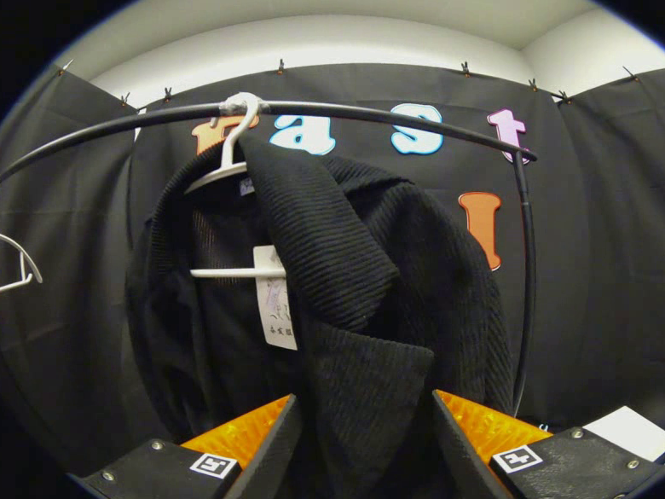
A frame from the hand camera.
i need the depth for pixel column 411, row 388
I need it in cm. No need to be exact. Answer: approximately 11cm
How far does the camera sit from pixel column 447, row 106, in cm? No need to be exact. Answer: approximately 91cm
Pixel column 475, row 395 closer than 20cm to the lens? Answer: yes
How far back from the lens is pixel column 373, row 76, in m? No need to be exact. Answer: approximately 0.95m
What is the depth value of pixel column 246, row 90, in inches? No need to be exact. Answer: approximately 39in
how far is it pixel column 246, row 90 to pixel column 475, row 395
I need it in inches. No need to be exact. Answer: approximately 53in
